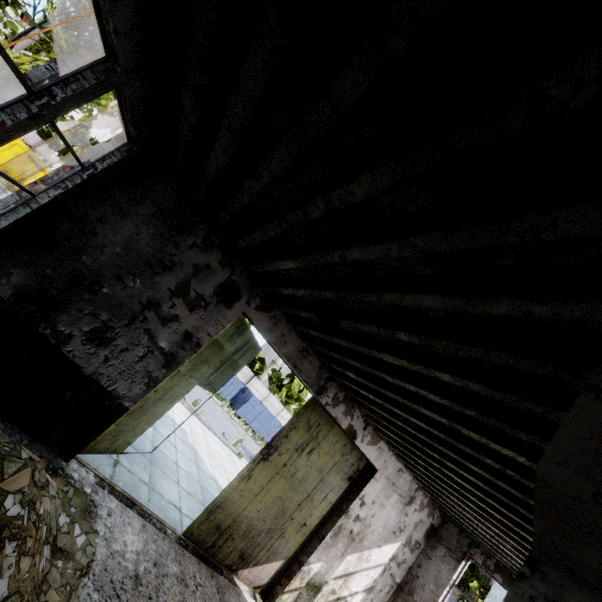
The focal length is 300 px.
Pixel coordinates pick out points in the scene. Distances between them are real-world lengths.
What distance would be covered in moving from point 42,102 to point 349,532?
974 cm

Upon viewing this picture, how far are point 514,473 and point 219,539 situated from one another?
6.11m

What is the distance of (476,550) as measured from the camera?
26.2 ft

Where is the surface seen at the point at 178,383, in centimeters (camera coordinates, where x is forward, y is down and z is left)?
(642, 175, 262)

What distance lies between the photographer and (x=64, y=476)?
477cm

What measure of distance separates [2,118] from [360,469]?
9128 millimetres

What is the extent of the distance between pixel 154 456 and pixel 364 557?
6.12 metres

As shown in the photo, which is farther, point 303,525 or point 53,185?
point 303,525

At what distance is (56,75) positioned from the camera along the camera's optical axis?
110 inches

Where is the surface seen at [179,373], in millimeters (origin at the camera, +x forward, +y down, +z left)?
(6191, 1499, 2506)

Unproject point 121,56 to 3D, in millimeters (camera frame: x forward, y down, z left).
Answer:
(2873, -2330, 1710)

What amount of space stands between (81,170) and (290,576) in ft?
30.5

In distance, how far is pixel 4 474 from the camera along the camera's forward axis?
123 inches

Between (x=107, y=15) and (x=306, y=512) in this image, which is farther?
(x=306, y=512)

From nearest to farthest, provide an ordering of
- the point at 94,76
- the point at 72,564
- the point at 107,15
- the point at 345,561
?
the point at 107,15 → the point at 94,76 → the point at 72,564 → the point at 345,561

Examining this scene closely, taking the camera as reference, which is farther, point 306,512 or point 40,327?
point 306,512

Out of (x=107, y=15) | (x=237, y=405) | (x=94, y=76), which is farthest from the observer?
(x=237, y=405)

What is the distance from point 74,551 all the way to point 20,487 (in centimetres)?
149

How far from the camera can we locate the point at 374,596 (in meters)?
8.05

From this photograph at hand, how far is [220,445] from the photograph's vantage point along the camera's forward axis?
1480 centimetres

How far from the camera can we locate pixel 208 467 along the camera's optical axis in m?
11.0

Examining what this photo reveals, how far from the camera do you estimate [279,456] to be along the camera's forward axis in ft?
22.9

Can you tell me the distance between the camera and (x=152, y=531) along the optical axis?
5527mm
